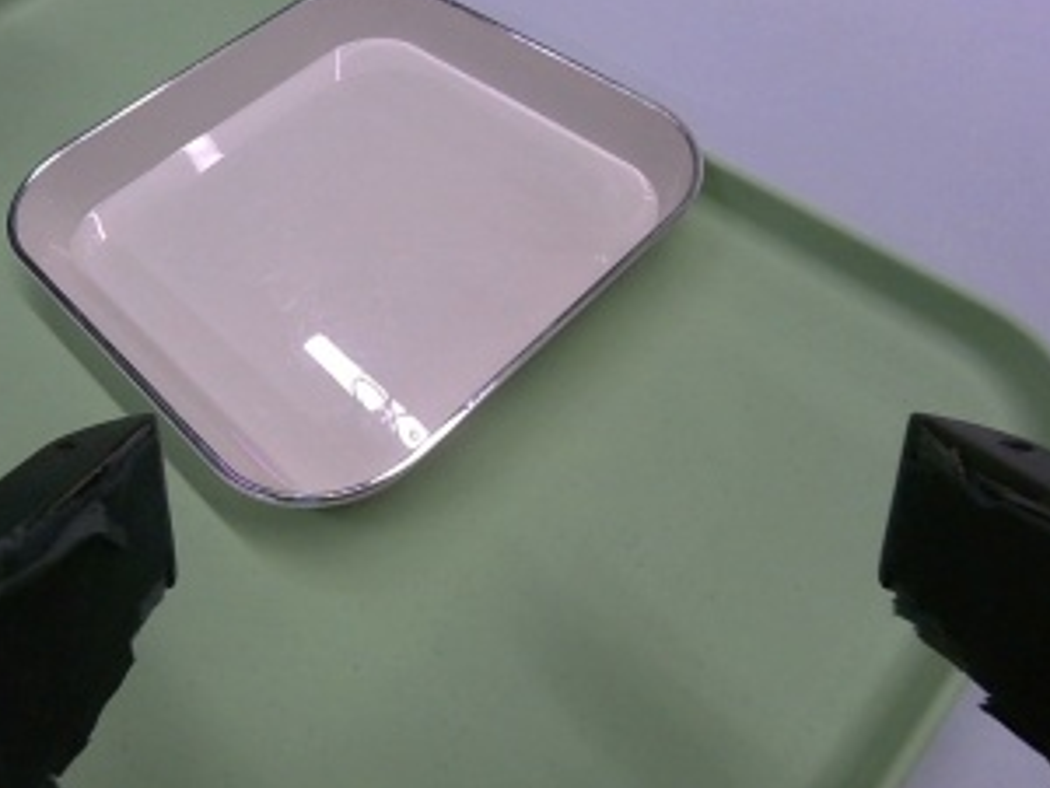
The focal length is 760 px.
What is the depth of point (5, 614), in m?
0.062
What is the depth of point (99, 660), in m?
0.076
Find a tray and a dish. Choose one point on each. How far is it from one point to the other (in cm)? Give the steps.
Tray: pixel (631, 506), depth ≈ 16.8 cm
Dish: pixel (351, 225), depth ≈ 21.8 cm
Offset in the image plane ≈ 10.1 cm
Depth offset = 21.8 - 16.8 = 5.0 cm
Total distance = sqrt(offset in the image plane^2 + depth offset^2) = sqrt(10.1^2 + 5.0^2) = 11.3 cm
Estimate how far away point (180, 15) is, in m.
0.282
